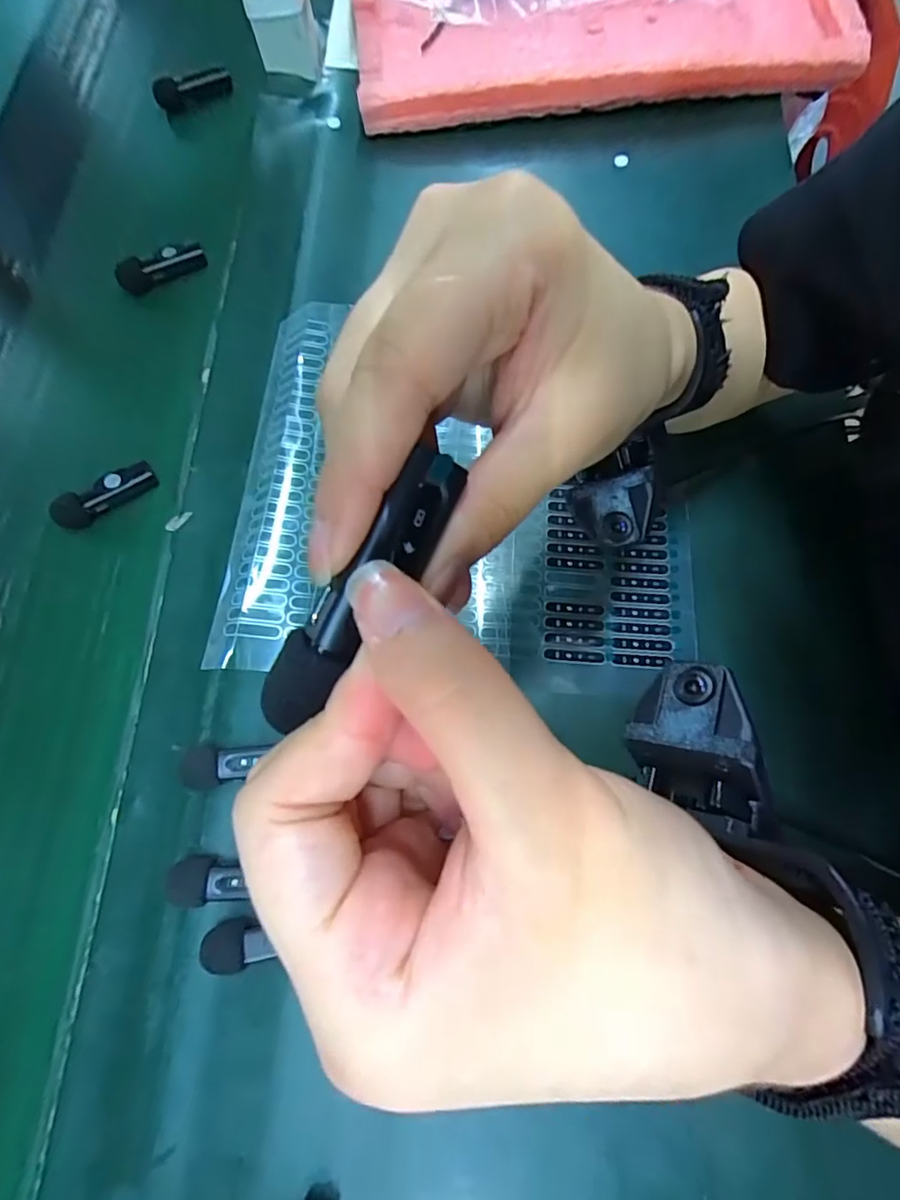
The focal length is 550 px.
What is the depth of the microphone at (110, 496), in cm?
34.2
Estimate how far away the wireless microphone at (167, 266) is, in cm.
39.8
